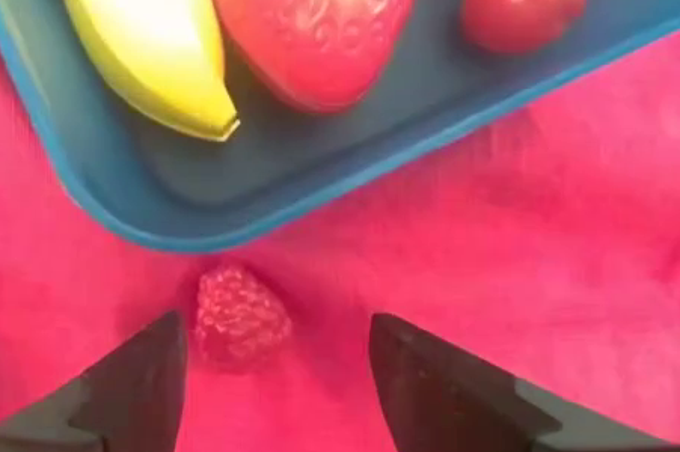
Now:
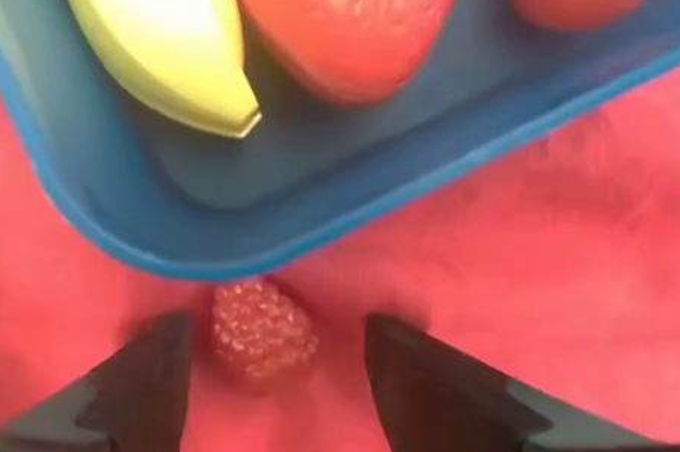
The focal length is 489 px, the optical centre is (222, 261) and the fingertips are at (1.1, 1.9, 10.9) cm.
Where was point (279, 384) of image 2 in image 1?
[257, 362]
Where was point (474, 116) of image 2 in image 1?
[425, 126]
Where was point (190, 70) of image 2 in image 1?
[177, 81]
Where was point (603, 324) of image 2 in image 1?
[545, 309]
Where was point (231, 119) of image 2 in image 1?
[213, 125]
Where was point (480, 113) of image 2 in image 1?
[430, 123]
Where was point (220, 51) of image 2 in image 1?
[203, 65]
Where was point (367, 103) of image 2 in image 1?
[330, 112]
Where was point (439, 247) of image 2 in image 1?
[399, 240]
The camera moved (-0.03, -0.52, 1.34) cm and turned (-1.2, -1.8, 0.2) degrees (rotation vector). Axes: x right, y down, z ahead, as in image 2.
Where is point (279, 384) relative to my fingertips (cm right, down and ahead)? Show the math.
Same point in image 1: (257, 362)
Lens distortion: small
Without the rotation = (257, 362) rotated by (1.2, 1.8, -0.2) degrees = (273, 351)
Disparity in y = 351 - 384 = -33 px
Pixels from centre = 351 - 261 = 90 px
Depth = (focal length * move down - pixels from centre * move ahead) / disparity = (489 * (-0.52) - 90 * 1.34) / (-33) = (-254.28 - 120.6) / (-33) = -374.88 / (-33) = 11.4 cm
Right of the camera = (x - centre x) * depth / focal length = (279 - 222) * 11.4 / 489 = 1.3 cm
Down from the camera = (y - centre y) * depth / focal length = (384 - 261) * 11.4 / 489 = 2.9 cm
From the fingertips = (right, down, depth) - fingertips = (1.3, 2.9, 11.4) - (1.1, 1.9, 10.9) = (0.2, 1.0, 0.5) cm
If I closed now, would that point be between the fingertips? maybe
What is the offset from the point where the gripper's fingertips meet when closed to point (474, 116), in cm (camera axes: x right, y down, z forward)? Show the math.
Same point in image 1: (425, 126)
Lens distortion: small
Without the rotation = (425, 126) rotated by (1.2, 1.8, -0.2) degrees = (444, 112)
Disparity in x = 444 - 474 = -30 px
Pixels from centre = 444 - 222 = 222 px
Depth = (focal length * move right - pixels from centre * move ahead) / disparity = (489 * (-0.03) - 222 * 1.34) / (-30) = (-14.67 - 297.48) / (-30) = -312.15 / (-30) = 10.4 cm
Right of the camera = (x - centre x) * depth / focal length = (474 - 222) * 10.4 / 489 = 5.4 cm
Down from the camera = (y - centre y) * depth / focal length = (116 - 261) * 10.4 / 489 = -3.1 cm
From the fingertips = (right, down, depth) - fingertips = (5.4, -3.1, 10.4) - (1.1, 1.9, 10.9) = (4.3, -5.0, -0.5) cm
If I closed now, would that point be between the fingertips? no
